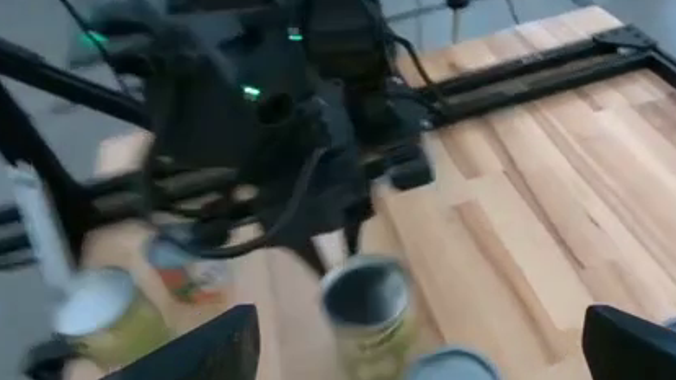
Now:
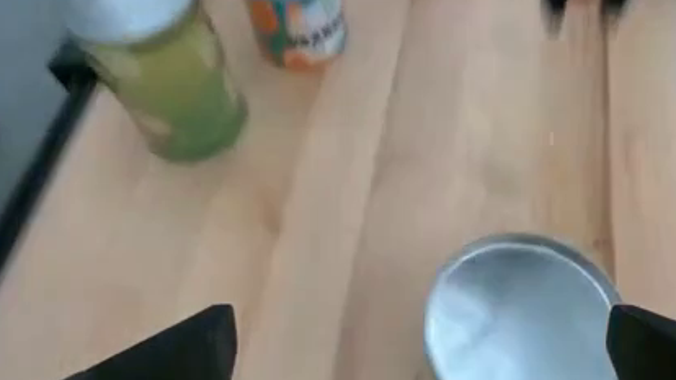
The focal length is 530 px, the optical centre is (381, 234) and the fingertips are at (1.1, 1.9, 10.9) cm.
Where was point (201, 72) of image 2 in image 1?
[150, 324]
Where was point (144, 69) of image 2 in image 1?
[117, 337]
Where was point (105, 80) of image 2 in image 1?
[86, 355]
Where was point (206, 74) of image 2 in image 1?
[153, 324]
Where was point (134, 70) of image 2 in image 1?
[111, 341]
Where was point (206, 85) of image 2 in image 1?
[155, 332]
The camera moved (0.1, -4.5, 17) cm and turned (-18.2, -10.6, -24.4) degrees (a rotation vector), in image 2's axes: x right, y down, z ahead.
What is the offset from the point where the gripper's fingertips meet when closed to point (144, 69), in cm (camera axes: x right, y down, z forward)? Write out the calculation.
Match in image 1: (117, 337)
Lens distortion: small
With the camera's turn undone = (117, 337) rotated by (18.2, 10.6, 24.4) degrees = (242, 78)
Disparity in x = 242 - 144 = 98 px
Pixels from centre = 242 - 381 = -139 px
Depth = (focal length · move right - pixels from centre · move ahead) / disparity = (530 · 0.1 - (-139) · 17) / 98 = (53 - (-2363)) / 98 = 2416 / 98 = 24.7 cm
Right of the camera = (x - centre x) · depth / focal length = (144 - 381) · 24.7 / 530 = -11.0 cm
Down from the camera = (y - centre y) · depth / focal length = (69 - 234) · 24.7 / 530 = -7.7 cm
Offset = (right, down, depth) - fingertips = (-11.0, -7.7, 24.7) - (1.1, 1.9, 10.9) = (-12.1, -9.6, 13.8) cm
Between the fingers? no
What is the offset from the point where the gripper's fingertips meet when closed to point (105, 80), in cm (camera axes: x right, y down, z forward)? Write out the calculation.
Match in image 1: (86, 355)
Lens distortion: small
With the camera's turn undone = (86, 355) rotated by (18.2, 10.6, 24.4) degrees = (212, 83)
Disparity in x = 212 - 105 = 107 px
Pixels from centre = 212 - 381 = -169 px
Depth = (focal length · move right - pixels from centre · move ahead) / disparity = (530 · 0.1 - (-169) · 17) / 107 = (53 - (-2873)) / 107 = 2926 / 107 = 27.3 cm
Right of the camera ≈ -14.4 cm
Down from the camera ≈ -8.0 cm
Offset = (right, down, depth) - fingertips = (-14.4, -8.0, 27.3) - (1.1, 1.9, 10.9) = (-15.5, -9.9, 16.4) cm
Between the fingers? no
